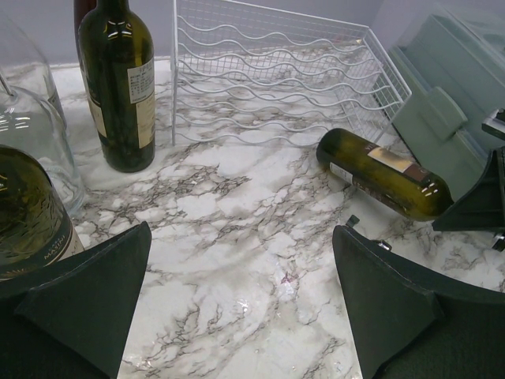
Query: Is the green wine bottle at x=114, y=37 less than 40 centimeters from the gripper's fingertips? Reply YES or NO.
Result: YES
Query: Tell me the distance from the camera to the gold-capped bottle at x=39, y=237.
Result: about 22.1 centimeters
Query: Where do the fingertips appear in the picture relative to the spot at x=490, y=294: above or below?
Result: above
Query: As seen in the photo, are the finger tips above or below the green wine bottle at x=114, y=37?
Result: below
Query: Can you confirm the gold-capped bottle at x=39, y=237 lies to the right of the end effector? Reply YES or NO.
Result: NO
